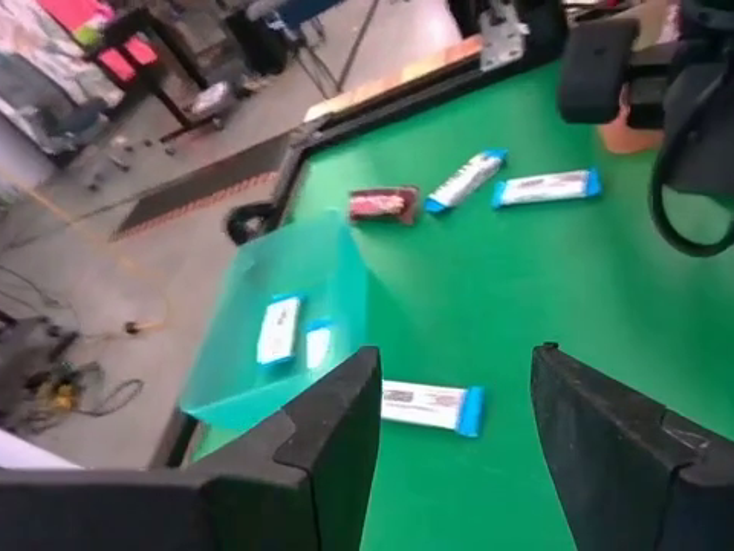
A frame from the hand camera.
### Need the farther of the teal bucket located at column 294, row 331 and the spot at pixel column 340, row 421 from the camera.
the teal bucket located at column 294, row 331

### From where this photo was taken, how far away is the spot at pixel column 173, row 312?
around 252.2 cm

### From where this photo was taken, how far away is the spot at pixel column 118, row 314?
around 282.4 cm

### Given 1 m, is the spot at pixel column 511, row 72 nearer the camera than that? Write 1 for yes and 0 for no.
1

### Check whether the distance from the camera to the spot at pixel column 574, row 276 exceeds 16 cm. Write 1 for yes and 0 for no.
1

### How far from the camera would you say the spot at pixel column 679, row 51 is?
around 22.9 cm

